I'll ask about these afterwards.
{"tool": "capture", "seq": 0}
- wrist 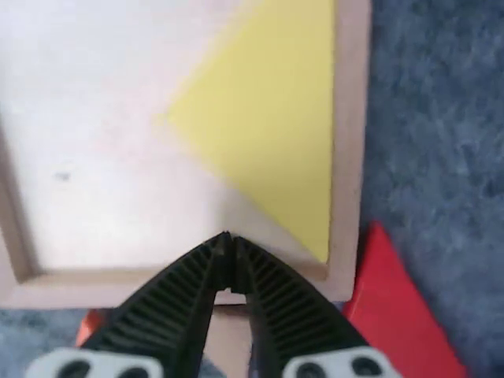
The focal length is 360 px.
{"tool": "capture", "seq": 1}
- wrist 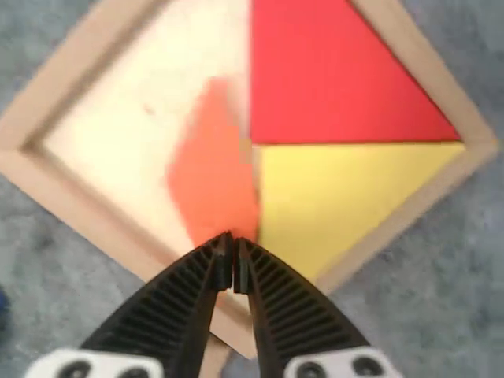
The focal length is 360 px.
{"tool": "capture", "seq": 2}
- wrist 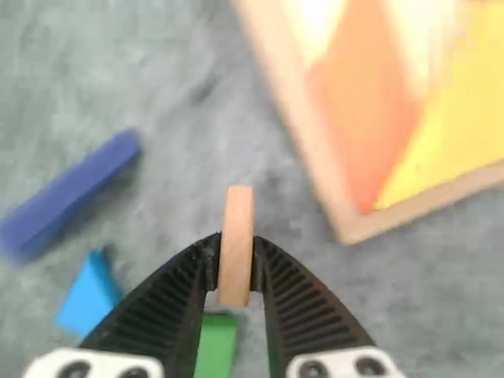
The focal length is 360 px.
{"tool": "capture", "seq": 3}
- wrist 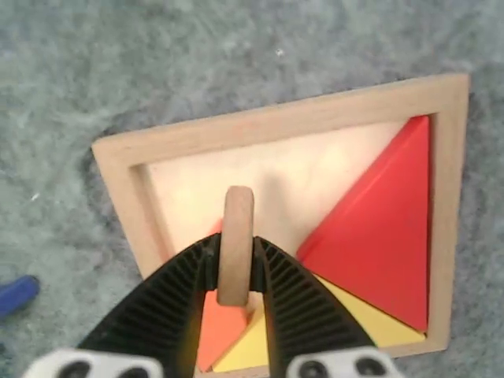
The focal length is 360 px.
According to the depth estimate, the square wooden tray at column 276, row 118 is 11.9 centimeters from the camera.
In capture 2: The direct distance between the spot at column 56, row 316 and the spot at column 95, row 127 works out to 8.1 centimeters.
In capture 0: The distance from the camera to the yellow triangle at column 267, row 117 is 10.6 centimeters.
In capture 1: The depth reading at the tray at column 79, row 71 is 10.6 centimeters.
